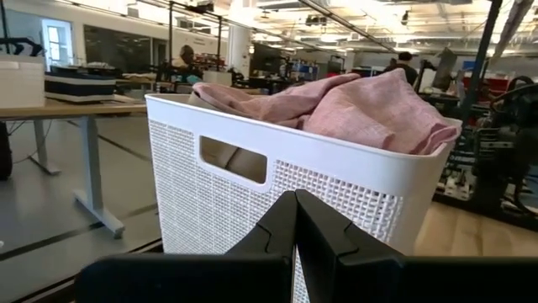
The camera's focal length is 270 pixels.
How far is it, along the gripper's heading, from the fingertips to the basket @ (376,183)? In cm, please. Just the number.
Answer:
4.9
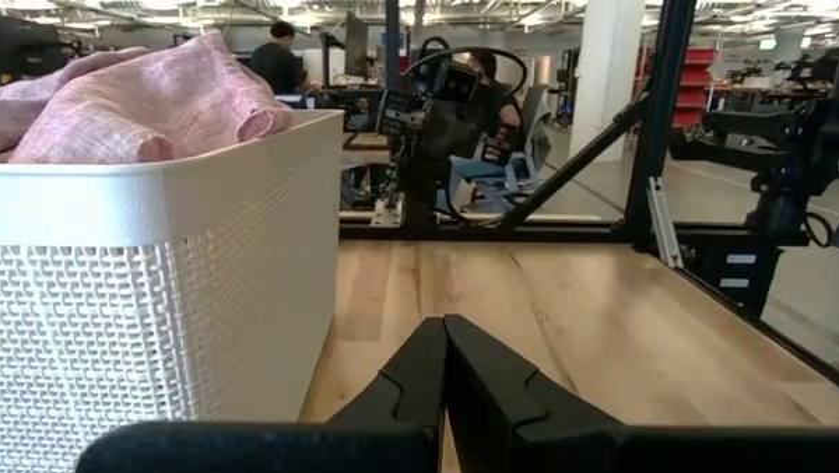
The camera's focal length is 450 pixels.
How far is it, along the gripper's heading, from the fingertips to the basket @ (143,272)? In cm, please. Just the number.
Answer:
4.2
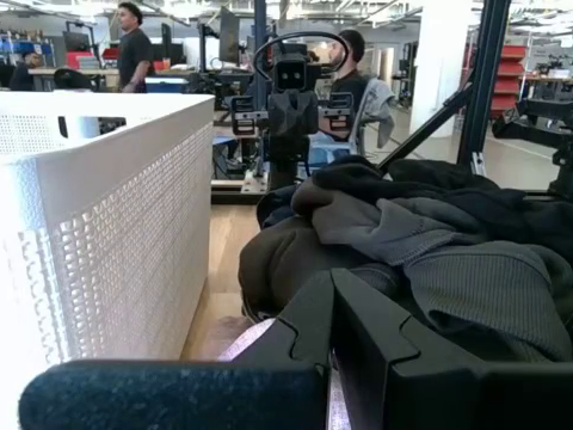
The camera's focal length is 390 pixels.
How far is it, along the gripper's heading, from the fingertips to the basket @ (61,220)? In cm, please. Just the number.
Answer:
4.3
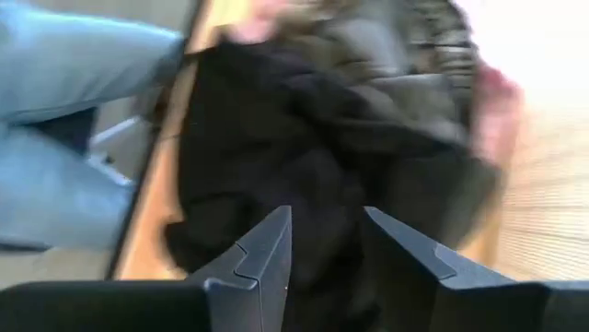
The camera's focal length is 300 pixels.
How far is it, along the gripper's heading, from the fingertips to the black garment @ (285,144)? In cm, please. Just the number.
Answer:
17.2
